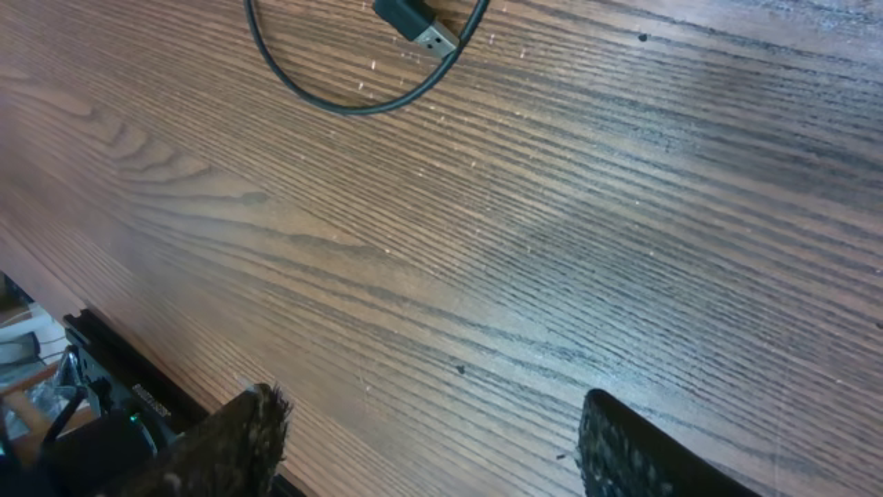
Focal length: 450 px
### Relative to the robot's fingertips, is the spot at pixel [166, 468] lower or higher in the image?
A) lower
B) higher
A)

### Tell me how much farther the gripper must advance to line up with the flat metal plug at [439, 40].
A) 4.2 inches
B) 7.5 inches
A)

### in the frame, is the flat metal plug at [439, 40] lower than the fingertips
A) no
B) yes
A)

